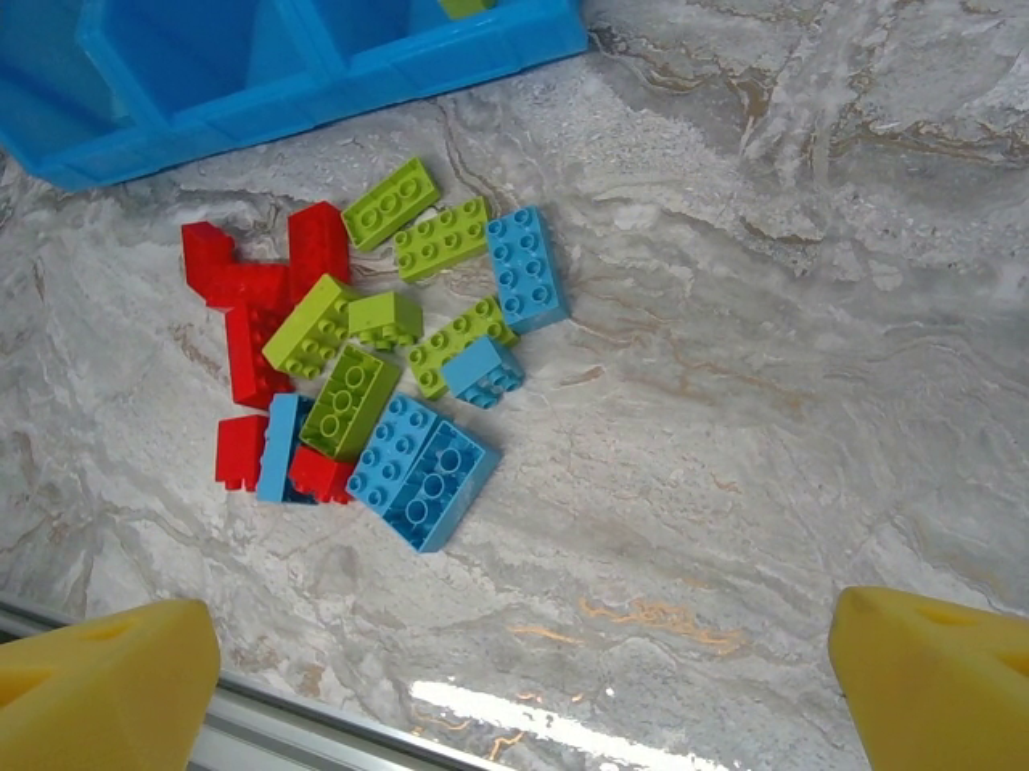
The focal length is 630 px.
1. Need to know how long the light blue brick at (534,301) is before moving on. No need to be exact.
0.07m
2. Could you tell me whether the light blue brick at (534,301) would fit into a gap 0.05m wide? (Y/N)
Y
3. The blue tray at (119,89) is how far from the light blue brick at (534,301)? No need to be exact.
0.33m
